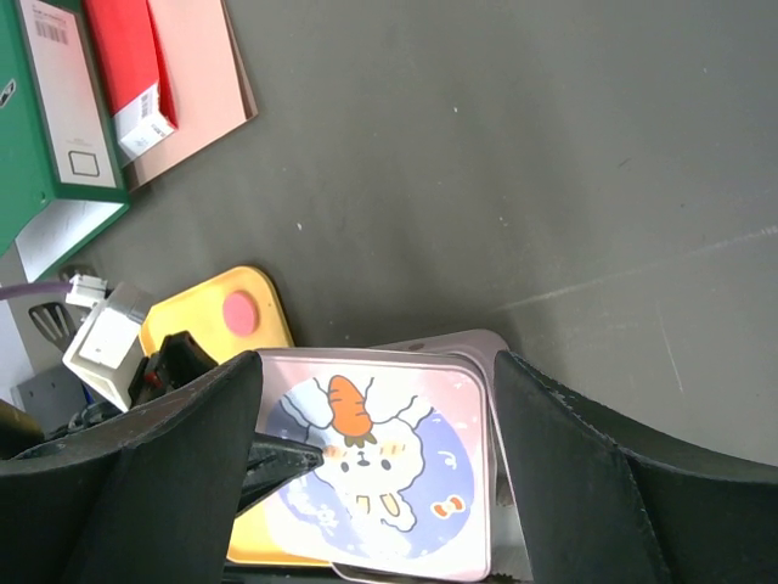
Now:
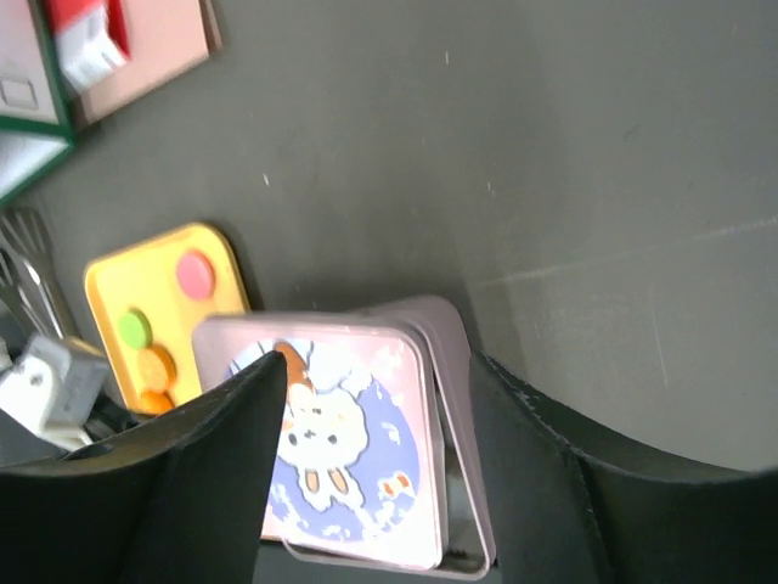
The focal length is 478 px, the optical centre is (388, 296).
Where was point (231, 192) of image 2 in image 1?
[269, 239]
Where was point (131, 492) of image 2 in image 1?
on the gripper
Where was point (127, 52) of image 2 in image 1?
[174, 123]
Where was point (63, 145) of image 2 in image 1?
[119, 205]
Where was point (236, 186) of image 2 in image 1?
[273, 233]
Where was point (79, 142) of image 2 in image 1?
[132, 202]
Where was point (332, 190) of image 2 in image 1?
[360, 231]
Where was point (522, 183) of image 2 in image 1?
[531, 214]
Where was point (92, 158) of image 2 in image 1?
[143, 216]
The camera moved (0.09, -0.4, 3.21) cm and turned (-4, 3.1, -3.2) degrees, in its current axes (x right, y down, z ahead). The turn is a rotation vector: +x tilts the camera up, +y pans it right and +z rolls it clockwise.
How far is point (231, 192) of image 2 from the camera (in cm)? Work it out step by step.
In image 1: (269, 239)
Lens distortion: small
With the camera's turn undone = (269, 239) rotated by (4, -3.1, 3.2) degrees = (244, 196)
Shift in x = 244 - 231 = 13 px
Pixels from centre = 244 - 388 = -144 px
Depth = (focal length * move right - pixels from centre * move ahead) / shift = (478 * 0.09 - (-144) * 3.21) / 13 = (43.02 - (-462.24)) / 13 = 505.26 / 13 = 38.9 cm
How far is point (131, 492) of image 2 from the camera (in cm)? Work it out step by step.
In image 1: it moves with the camera, so can't triangulate
Depth by eye ~ 4.5 cm
